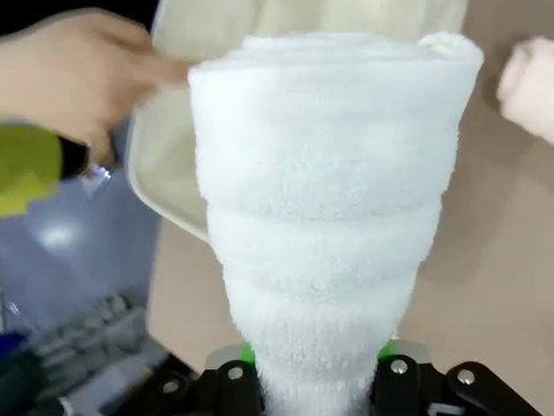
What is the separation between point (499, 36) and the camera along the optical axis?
312 millimetres

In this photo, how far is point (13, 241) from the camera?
2.35 m

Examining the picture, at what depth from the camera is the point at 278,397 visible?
11.3 centimetres

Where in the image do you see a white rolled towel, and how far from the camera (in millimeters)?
(329, 258), 93 millimeters

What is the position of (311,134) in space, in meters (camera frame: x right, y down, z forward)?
(0.006, -0.014, 0.080)

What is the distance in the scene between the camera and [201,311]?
554mm

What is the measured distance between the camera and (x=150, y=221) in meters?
1.65

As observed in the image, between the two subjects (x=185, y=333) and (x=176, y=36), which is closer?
(x=176, y=36)

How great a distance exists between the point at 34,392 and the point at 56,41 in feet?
4.15

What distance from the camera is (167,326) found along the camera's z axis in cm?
59.9

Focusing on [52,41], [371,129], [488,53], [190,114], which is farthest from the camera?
[190,114]

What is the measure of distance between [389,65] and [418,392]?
7.8 cm

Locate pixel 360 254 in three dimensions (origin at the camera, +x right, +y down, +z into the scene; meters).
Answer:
(0.019, 0.010, 0.093)

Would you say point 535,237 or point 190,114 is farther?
point 190,114

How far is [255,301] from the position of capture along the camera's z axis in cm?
10.4

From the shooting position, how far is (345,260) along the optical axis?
9.4cm

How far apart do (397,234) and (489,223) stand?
1.009 ft

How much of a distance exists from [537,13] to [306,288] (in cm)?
34.5
